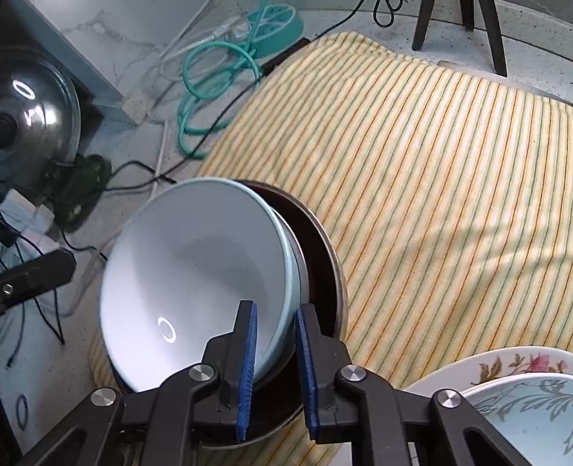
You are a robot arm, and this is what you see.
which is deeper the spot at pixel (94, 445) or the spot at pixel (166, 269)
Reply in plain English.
Probably the spot at pixel (166, 269).
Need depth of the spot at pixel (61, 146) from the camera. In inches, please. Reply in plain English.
Approximately 17 in.
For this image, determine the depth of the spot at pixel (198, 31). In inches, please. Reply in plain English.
Its depth is about 17 in.
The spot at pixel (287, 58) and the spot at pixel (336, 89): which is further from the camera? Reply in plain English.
The farther one is the spot at pixel (287, 58).
